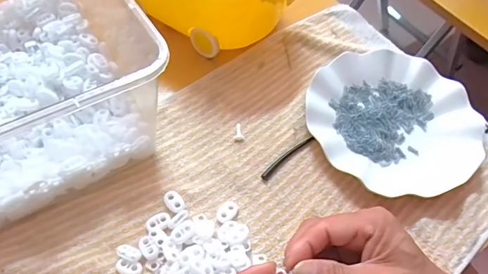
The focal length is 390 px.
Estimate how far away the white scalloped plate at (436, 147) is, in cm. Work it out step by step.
Edges: (306, 122), (486, 122)
Actual size ≈ 19.4 cm
Size in the image = 486 - 306 = 180 px
Distance = focal length * actual size / size in the image = 390 * 19.4 / 180 = 42.0 cm
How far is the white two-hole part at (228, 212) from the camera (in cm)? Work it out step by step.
Edges: (217, 220), (236, 203)
Actual size ≈ 2.4 cm
Size in the image = sqrt((236 - 217)^2 + (220 - 203)^2) = 25 px
Distance = focal length * actual size / size in the image = 390 * 2.4 / 25 = 37.4 cm
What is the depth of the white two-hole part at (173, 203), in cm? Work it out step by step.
Edges: (168, 191), (180, 211)
Actual size ≈ 2.2 cm
Size in the image = sqrt((180 - 168)^2 + (211 - 191)^2) = 23 px
Distance = focal length * actual size / size in the image = 390 * 2.2 / 23 = 37.3 cm
